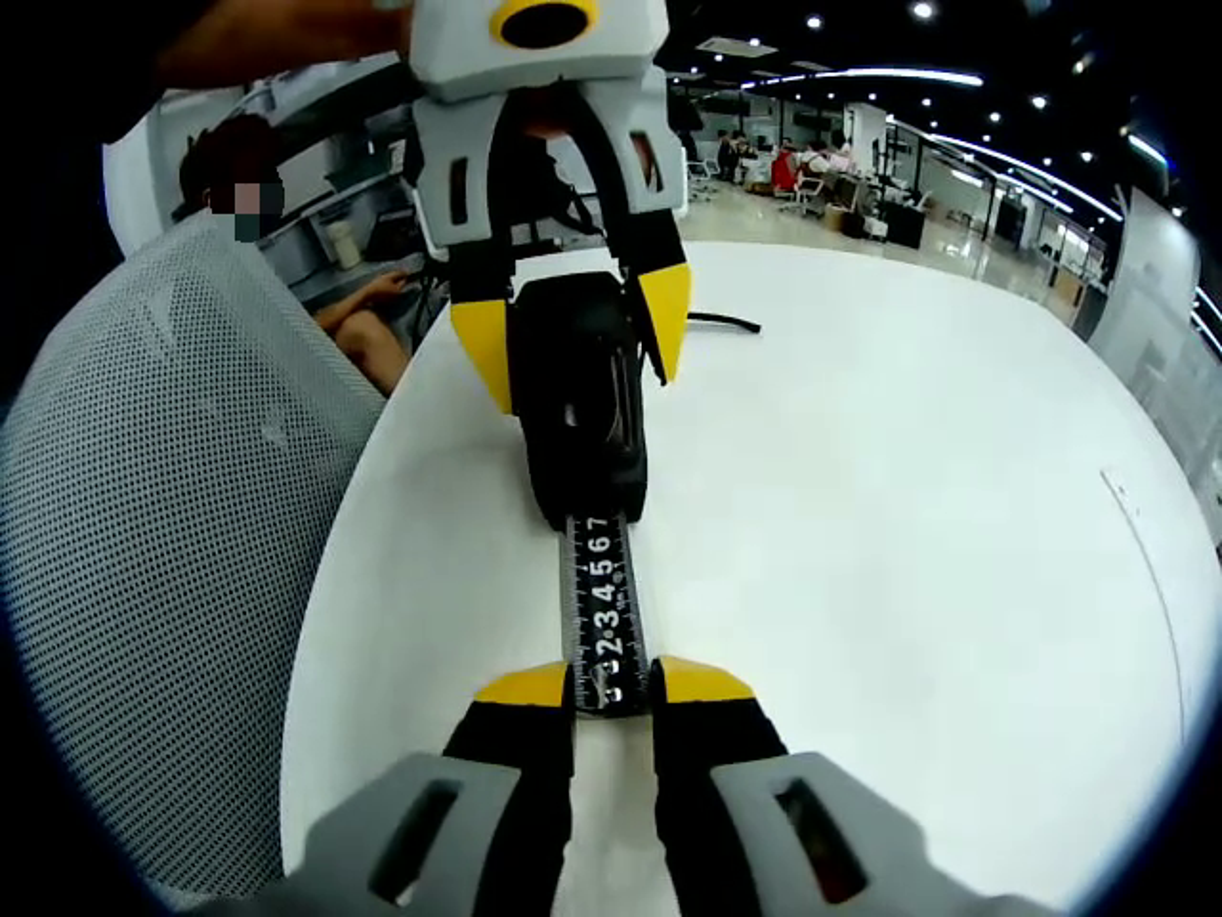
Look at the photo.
What would you say the width of the numbered blade @ (604, 635) is (cm)?
That'd be about 2.4 cm.
So how far away from us is the numbered blade @ (604, 635) in this picture (cm)?
It's 12.1 cm away.
